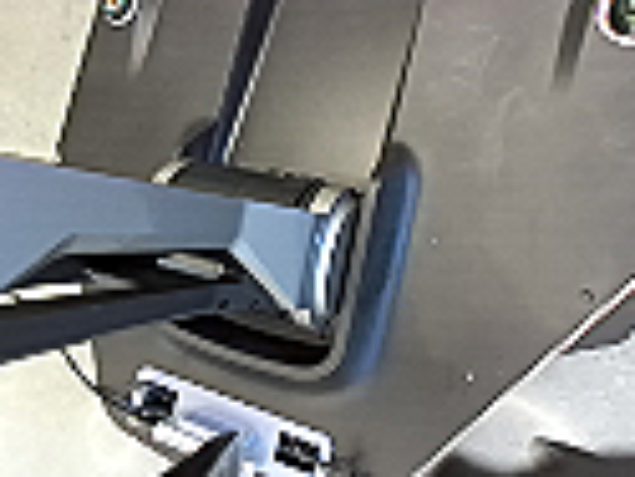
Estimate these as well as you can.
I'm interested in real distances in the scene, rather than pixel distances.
So how far is point (104, 169) from point (332, 225)? Reply in plain English.
Answer:
roughly 33.4 cm
Estimate the distance from the camera to point (43, 408). Reply in plain English.
Answer:
Somewhere near 98.9 cm.
Say the depth of point (251, 230). Reply in plain English.
Answer:
I'd say 29.4 cm.
How far is point (180, 32) from where the picture was taken? Reply in plain English.
Answer:
It's 52.7 cm away.
Point (485, 93): more than 60 cm from the lens or not? True or false?
Answer:
False
